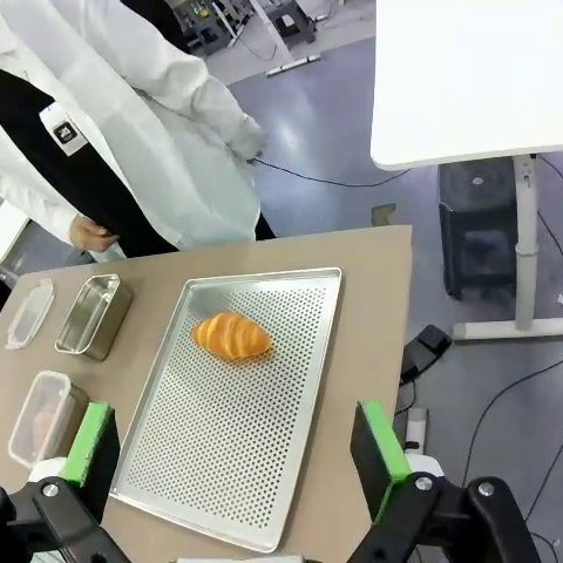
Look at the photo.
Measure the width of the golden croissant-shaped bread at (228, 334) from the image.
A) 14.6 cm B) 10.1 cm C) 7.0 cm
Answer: C
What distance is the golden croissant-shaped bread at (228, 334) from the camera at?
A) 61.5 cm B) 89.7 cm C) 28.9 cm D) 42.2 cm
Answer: A
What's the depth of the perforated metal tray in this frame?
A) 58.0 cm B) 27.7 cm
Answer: A
